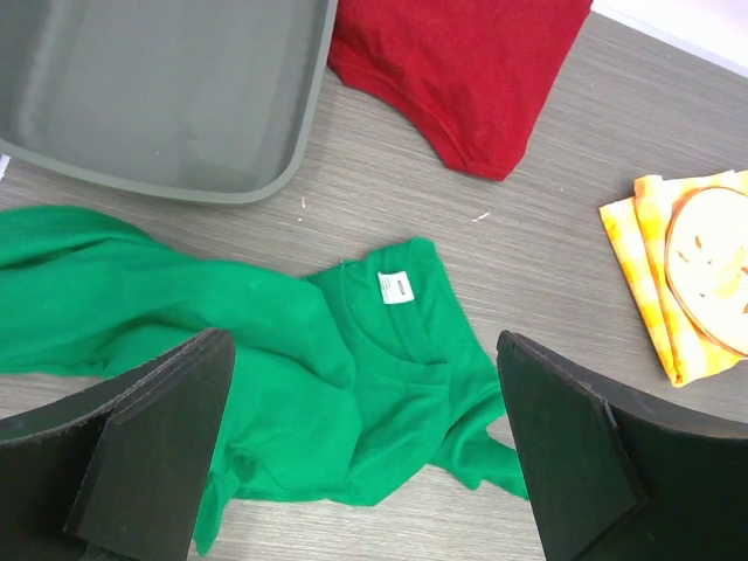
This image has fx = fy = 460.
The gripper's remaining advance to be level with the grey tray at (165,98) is thirty-two centimetres.
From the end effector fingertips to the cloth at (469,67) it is thirty-nine centimetres.
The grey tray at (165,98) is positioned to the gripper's left.
